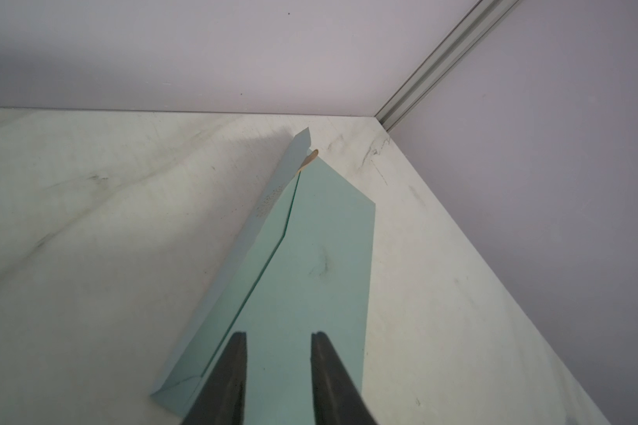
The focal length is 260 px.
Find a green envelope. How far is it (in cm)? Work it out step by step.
Pixel: (290, 288)
Endpoints: (225, 262), (364, 340)
Span in the image = √((364 - 225)² + (340 - 262)²) = 159 px
Real span ≈ 11.0 cm
Depth = focal length × real span / span in the image = 260 × 11.0 / 159 = 18.0 cm
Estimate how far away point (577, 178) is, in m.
0.328
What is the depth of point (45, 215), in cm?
12.7
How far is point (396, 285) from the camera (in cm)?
23.5
